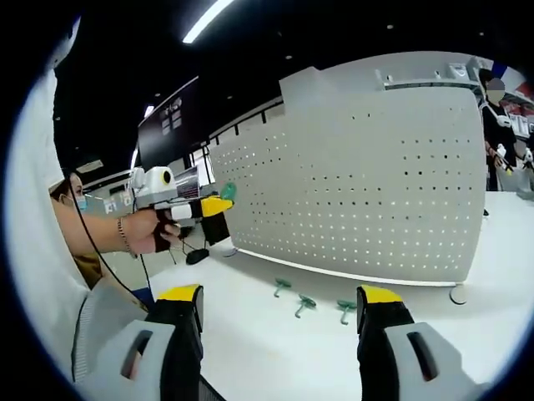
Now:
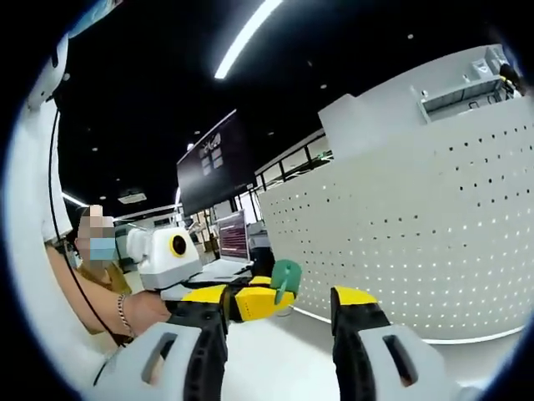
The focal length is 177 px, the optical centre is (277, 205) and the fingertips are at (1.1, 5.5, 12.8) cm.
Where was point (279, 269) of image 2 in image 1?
[224, 188]
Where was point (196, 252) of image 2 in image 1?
[175, 184]
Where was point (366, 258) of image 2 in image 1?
[307, 208]
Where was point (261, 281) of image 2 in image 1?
[215, 196]
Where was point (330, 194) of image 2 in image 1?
[279, 148]
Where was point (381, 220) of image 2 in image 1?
[322, 176]
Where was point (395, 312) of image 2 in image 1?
[338, 256]
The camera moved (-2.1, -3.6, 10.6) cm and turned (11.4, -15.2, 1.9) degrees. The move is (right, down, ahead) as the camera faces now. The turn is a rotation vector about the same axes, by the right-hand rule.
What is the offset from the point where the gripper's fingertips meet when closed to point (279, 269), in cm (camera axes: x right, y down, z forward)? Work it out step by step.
Match in image 1: (224, 188)
Lens distortion: too large to triangulate
Estimated depth ≈ 14.8 cm
Right of the camera ≈ 0.2 cm
Down from the camera ≈ 5.6 cm
From the fingertips = (right, down, depth) - fingertips = (0.2, 5.6, 14.8) - (1.1, 5.5, 12.8) = (-0.9, 0.1, 2.0) cm
Between the fingers? no
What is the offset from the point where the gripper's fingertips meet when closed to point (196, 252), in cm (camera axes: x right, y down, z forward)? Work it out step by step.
Match in image 1: (175, 184)
Lens distortion: too large to triangulate
Estimated depth ≈ 19.8 cm
Right of the camera ≈ -10.0 cm
Down from the camera ≈ 5.9 cm
From the fingertips = (right, down, depth) - fingertips = (-10.0, 5.9, 19.8) - (1.1, 5.5, 12.8) = (-11.1, 0.4, 7.0) cm
Between the fingers? no
